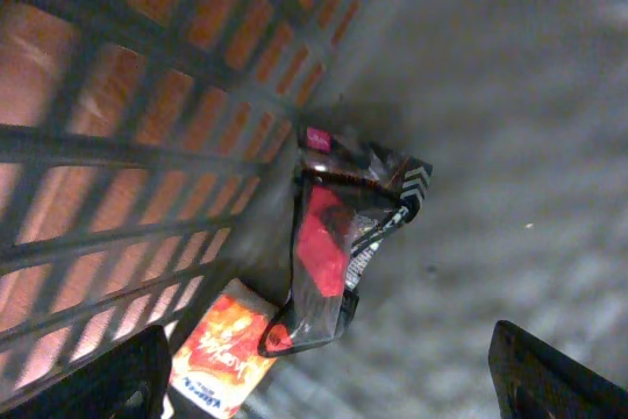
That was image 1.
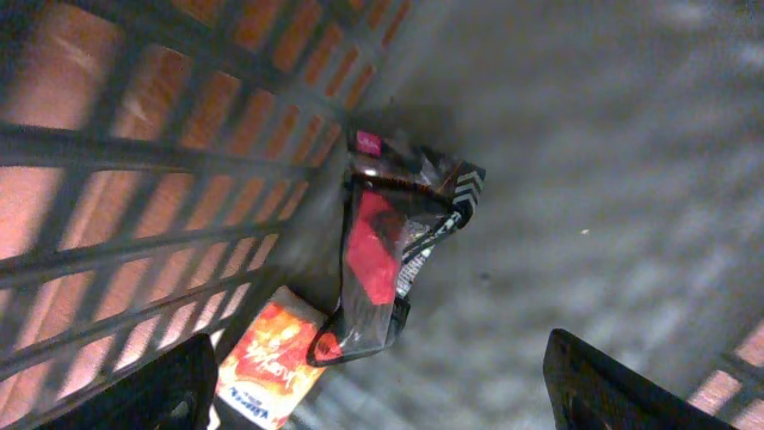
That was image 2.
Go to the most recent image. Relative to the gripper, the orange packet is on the left.
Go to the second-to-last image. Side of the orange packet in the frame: left.
